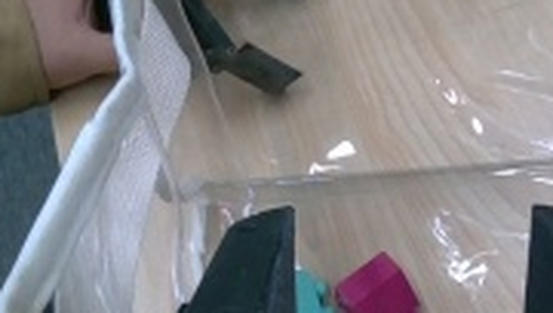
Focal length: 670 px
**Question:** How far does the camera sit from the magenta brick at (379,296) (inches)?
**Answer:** Roughly 12.2in from the viewpoint.

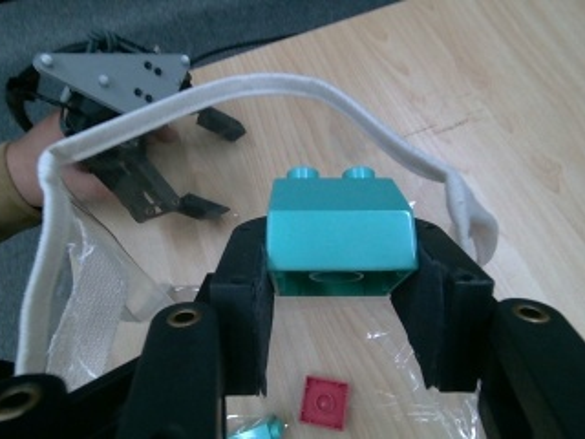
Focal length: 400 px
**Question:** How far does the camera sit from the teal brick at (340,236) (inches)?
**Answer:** Roughly 3.5in from the viewpoint.

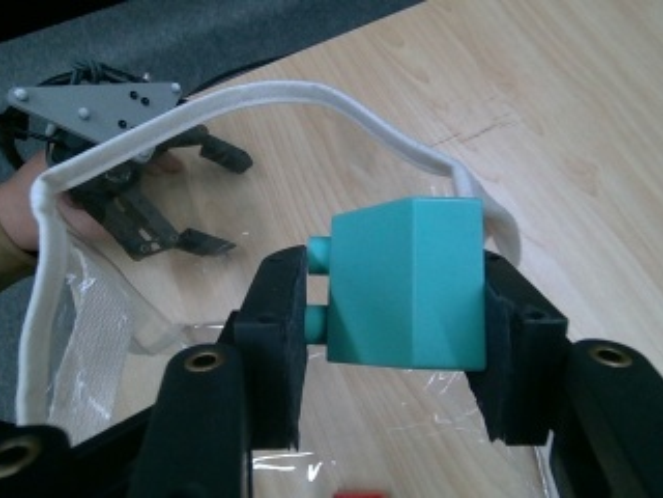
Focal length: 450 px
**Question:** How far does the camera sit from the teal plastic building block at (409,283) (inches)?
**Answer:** Roughly 3.3in from the viewpoint.

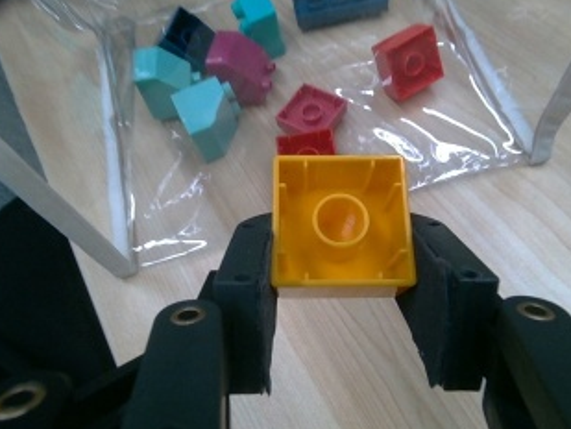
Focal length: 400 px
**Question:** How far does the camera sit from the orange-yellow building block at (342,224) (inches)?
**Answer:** Roughly 4.2in from the viewpoint.

